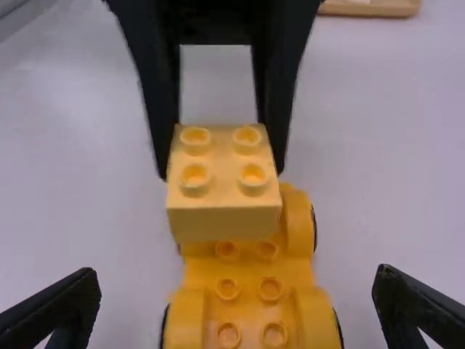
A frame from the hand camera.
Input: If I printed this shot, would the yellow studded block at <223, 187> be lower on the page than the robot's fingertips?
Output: No.
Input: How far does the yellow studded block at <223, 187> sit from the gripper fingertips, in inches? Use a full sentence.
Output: The distance separating the yellow studded block at <223, 187> from the fingertips is 1.3 inches.
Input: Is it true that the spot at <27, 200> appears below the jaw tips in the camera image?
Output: No.
